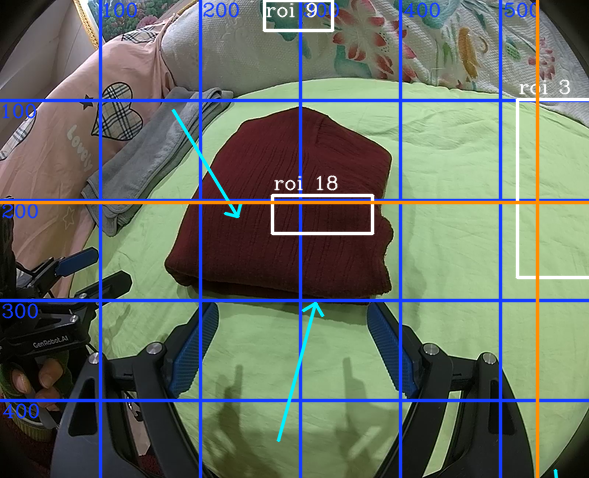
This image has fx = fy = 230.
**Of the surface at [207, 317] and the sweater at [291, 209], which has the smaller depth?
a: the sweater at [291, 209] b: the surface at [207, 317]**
b

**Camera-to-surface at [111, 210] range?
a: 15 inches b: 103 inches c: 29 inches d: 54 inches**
a

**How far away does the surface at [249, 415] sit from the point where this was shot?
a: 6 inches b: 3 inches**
a

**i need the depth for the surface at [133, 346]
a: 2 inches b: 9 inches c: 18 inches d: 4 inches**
b

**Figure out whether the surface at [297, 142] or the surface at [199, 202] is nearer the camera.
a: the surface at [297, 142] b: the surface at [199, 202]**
b

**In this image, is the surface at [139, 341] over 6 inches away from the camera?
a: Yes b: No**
a

